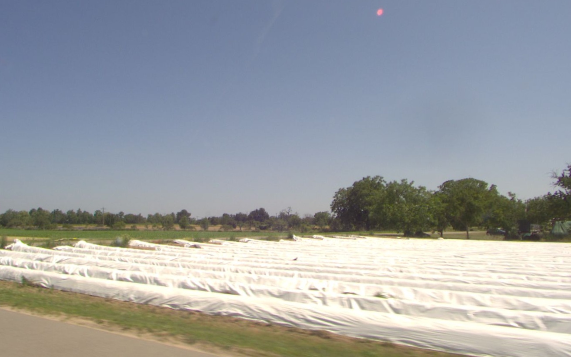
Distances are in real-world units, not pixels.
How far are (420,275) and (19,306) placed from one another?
12.9 metres

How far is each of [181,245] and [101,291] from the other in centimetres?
2023

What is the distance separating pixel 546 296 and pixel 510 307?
2195mm

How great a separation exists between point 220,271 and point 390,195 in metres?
51.1

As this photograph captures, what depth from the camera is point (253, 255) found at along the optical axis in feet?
78.9

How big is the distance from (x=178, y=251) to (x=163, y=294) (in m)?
16.4

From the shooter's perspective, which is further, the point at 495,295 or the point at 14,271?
the point at 14,271

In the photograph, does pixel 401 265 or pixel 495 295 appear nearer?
pixel 495 295

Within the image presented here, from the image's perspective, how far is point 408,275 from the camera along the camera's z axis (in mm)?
15987

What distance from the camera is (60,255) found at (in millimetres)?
23077

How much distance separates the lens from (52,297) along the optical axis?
10.9 meters

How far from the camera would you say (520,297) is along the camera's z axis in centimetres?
1239

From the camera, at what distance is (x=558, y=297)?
39.4ft

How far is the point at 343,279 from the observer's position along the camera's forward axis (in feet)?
49.1

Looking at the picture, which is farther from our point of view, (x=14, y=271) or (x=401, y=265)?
(x=401, y=265)

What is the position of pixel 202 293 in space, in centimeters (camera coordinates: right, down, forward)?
(-211, 278, 1044)

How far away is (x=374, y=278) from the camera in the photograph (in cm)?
1460

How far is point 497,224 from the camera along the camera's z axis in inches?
2392

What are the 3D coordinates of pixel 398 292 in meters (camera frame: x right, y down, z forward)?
(3.18, 3.11, 12.19)

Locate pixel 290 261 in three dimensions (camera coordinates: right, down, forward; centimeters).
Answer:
(26, 427, 2270)

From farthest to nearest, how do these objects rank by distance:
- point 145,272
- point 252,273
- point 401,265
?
point 401,265, point 252,273, point 145,272

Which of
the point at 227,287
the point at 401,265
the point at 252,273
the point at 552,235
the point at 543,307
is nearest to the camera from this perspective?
the point at 543,307

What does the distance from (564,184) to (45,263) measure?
57.7m
